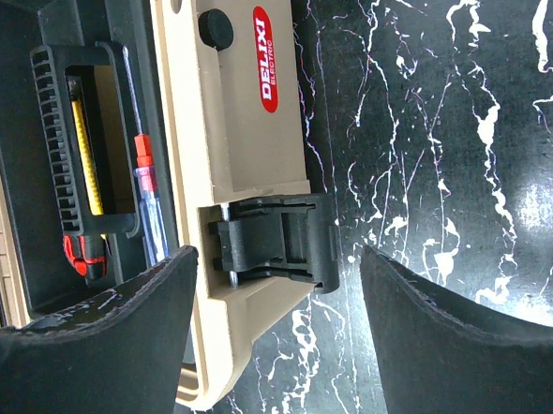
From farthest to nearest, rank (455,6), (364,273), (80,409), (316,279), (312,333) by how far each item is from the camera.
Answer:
(312,333), (455,6), (316,279), (364,273), (80,409)

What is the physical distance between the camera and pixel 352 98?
316mm

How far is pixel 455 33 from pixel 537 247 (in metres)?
0.17

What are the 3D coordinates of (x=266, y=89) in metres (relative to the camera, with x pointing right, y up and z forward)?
(-0.007, 0.090, 0.281)

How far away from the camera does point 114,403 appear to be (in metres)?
0.07

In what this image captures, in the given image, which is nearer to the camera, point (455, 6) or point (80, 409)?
point (80, 409)

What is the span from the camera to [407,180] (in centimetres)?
30.1

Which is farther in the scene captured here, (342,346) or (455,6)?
(342,346)

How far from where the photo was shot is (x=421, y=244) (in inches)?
11.85

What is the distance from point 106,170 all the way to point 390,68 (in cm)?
24.4

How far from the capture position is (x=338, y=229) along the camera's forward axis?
0.34 metres

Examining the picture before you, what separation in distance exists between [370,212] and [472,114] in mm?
110

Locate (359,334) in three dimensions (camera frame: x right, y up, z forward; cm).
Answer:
(7.8, -12.1, 34.2)

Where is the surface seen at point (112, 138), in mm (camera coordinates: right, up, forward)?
(-129, 54, 291)

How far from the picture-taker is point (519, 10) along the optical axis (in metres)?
0.24

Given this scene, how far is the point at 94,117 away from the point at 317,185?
19.8 cm

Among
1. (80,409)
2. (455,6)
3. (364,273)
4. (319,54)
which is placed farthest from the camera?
(319,54)

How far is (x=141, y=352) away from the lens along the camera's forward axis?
88 millimetres

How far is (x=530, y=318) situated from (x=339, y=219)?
16.6 centimetres

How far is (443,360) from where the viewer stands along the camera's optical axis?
0.07 meters

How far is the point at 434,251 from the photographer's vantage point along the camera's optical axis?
29.6 cm

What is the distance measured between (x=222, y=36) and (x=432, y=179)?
0.621 ft
